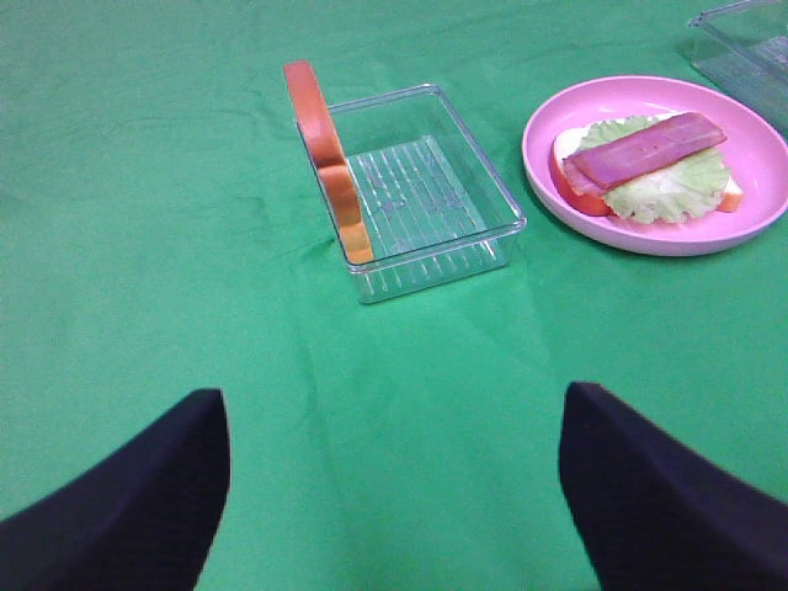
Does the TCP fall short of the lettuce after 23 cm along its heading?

yep

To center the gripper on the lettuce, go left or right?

right

